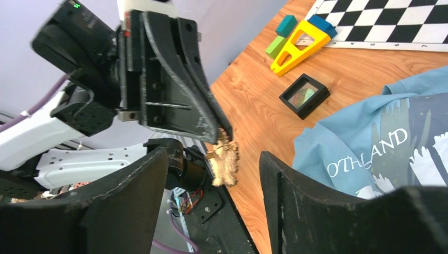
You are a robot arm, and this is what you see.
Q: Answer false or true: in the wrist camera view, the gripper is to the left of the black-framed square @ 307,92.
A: true
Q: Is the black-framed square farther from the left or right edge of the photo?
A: left
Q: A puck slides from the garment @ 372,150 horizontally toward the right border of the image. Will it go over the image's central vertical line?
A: no
